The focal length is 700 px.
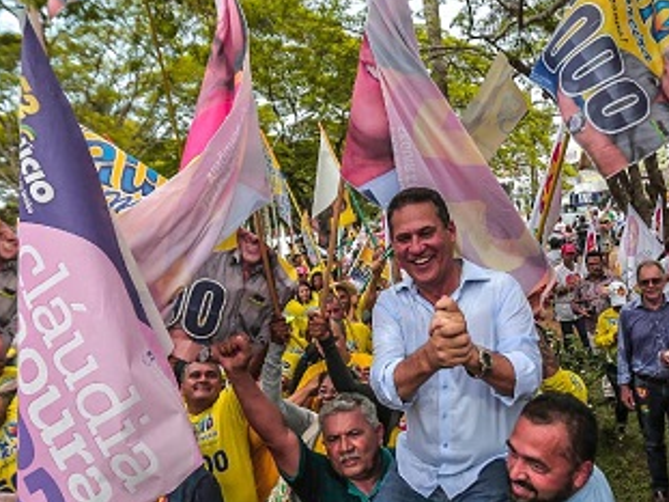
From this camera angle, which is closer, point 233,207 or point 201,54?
point 233,207

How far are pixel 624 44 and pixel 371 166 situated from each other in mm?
1446

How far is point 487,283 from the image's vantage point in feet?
8.32

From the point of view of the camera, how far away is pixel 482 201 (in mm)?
3226

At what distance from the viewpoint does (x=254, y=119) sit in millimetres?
3066

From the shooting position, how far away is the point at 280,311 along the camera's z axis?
338 cm

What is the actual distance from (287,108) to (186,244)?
18396 millimetres

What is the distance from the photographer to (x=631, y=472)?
624 centimetres

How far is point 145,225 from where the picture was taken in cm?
273

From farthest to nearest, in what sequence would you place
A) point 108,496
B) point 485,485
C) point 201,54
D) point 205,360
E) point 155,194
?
1. point 201,54
2. point 205,360
3. point 155,194
4. point 485,485
5. point 108,496

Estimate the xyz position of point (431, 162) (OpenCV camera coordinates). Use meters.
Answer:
(0.45, -0.40, 3.21)

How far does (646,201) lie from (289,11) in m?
10.3

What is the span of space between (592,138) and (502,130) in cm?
60

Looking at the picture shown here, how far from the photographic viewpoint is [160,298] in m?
2.79

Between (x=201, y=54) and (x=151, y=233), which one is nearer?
(x=151, y=233)

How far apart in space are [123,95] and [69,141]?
1333 cm

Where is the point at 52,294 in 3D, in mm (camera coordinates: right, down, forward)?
(-804, 127, 2073)

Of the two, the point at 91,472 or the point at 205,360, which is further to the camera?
the point at 205,360

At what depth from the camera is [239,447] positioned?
3.65 metres

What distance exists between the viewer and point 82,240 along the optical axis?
2131 mm

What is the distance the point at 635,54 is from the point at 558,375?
189cm

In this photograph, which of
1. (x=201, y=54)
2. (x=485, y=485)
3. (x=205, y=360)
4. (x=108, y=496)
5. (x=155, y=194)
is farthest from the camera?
(x=201, y=54)

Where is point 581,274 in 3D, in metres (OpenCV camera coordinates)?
(4.40, 0.42, 12.15)
